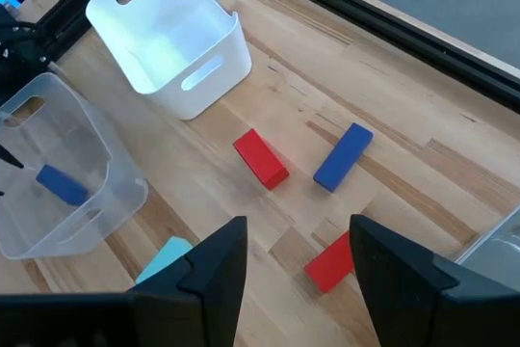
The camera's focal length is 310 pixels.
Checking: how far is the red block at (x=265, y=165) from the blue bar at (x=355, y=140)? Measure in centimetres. 9.9cm.
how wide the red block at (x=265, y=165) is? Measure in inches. 1.1in.
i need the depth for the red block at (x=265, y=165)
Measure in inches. 13.0in.
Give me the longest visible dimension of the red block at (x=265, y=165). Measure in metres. 0.066m.
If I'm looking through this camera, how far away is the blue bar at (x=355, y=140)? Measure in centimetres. 33.1cm.
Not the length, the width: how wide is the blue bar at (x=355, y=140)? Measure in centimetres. 2.6cm.
